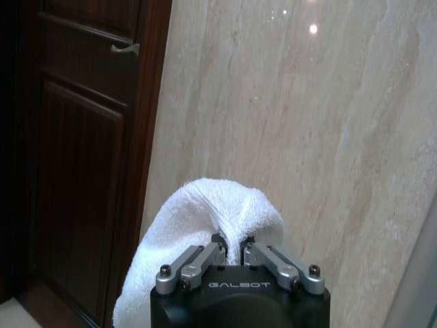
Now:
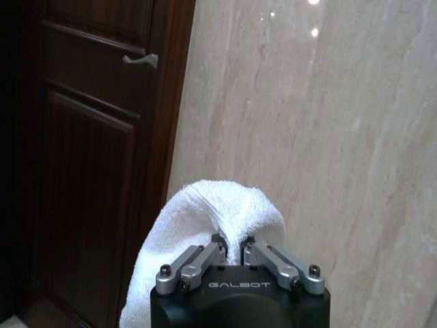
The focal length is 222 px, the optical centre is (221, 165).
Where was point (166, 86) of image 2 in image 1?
[146, 73]
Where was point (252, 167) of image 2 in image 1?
[226, 152]
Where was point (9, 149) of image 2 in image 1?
[8, 137]
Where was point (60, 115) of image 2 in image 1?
[55, 104]
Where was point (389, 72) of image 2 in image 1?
[355, 57]
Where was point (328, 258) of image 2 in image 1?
[297, 243]
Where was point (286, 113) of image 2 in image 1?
[257, 98]
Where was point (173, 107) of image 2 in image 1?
[151, 93]
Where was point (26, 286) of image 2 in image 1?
[24, 270]
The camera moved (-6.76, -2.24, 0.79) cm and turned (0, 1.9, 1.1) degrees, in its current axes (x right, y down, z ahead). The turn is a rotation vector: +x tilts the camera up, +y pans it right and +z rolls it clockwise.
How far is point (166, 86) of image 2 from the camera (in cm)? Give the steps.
Match in image 1: (146, 73)
Lens distortion: small, but non-square pixels can throw off triangulation
Depth ≈ 47.2 cm
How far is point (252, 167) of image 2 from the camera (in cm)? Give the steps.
Match in image 1: (226, 152)
Lens distortion: small
Without the rotation = (226, 152) rotated by (0, -1.9, -1.1) degrees = (218, 152)
Parallax in x = 218 − 252 = -34 px
Pixels from centre = 218 − 221 = -3 px
Depth = (focal length × move right − pixels from centre × move ahead) / parallax = (222 × (-6.76) − (-3) × 0.79) / (-34) = (-1500.72 − (-2.37)) / (-34) = -1498.35 / (-34) = 44.1 cm
